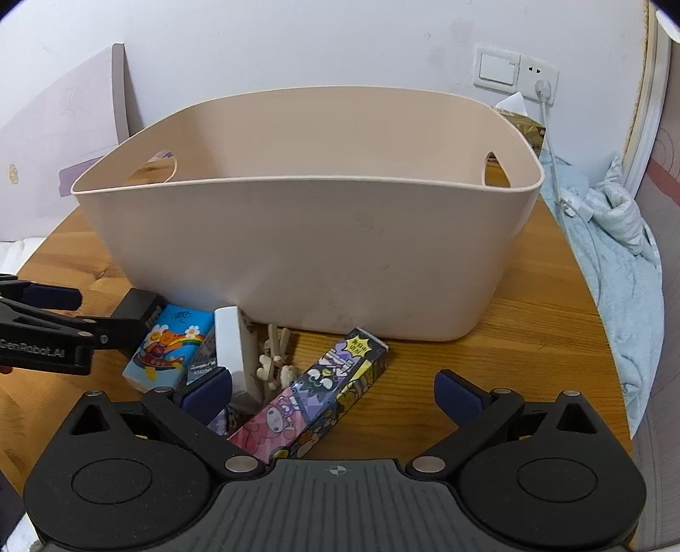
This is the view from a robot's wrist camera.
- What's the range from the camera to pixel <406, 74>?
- 479 mm
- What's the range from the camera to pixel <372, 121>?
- 266 mm
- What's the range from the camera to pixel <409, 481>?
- 52 mm
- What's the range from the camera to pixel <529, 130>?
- 365 mm
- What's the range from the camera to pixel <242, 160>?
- 317 mm
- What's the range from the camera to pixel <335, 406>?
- 156 mm
